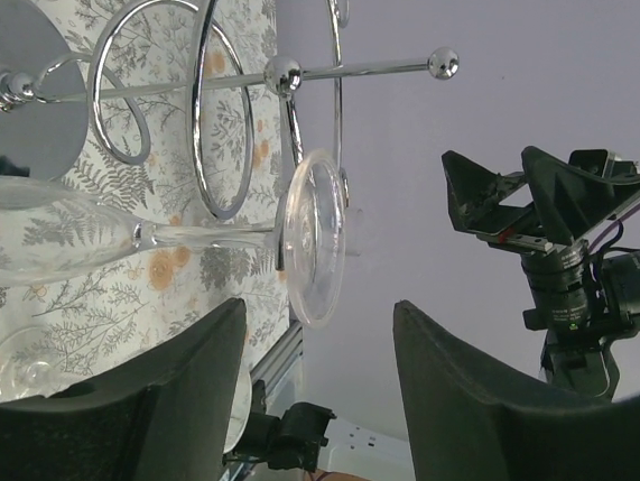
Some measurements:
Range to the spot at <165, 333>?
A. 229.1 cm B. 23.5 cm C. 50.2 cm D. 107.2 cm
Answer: C
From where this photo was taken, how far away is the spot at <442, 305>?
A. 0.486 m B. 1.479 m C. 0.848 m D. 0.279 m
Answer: C
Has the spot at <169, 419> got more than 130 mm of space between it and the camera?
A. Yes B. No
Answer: B
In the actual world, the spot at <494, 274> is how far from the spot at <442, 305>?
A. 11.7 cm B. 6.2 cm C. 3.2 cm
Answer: A
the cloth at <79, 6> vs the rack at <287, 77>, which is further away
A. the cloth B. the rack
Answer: A
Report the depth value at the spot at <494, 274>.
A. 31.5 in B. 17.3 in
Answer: A
